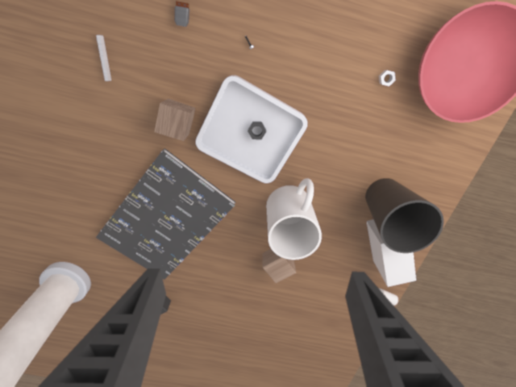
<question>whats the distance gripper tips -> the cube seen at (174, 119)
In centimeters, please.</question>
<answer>Something like 37.5 cm.</answer>
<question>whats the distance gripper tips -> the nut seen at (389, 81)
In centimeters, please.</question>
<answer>Something like 44.2 cm.</answer>
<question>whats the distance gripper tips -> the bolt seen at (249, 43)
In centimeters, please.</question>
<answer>Something like 40.3 cm.</answer>
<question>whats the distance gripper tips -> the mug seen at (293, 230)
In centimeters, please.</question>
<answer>Something like 43.5 cm.</answer>
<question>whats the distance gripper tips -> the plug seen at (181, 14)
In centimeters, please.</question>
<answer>Something like 41.8 cm.</answer>
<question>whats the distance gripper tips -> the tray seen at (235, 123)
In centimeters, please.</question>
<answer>Something like 39.9 cm.</answer>
